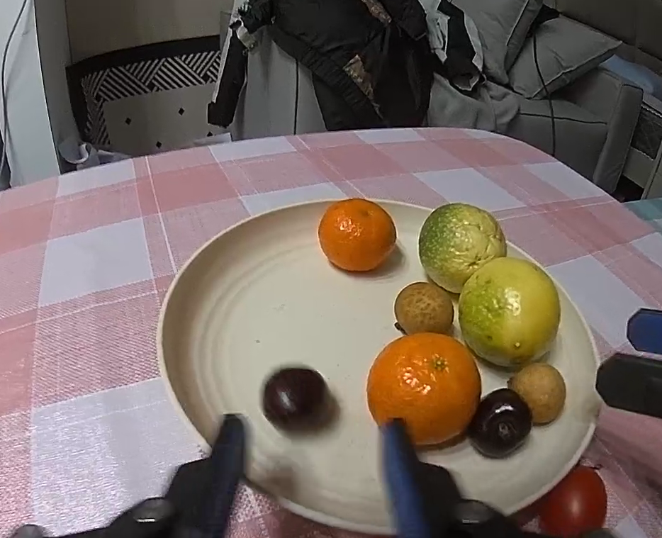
[request] What margin of depth does the spot at pixel <557, 305> have over the spot at pixel <88, 505>?
[reply] 45 mm
[request] So how far is the spot at pixel <276, 230> from the spot at pixel <88, 505>?
[reply] 171 mm
[request] In this photo, does the spot at pixel <163, 93> lie less than 680 mm from the point the shot was taken from? Yes or no?
[reply] No
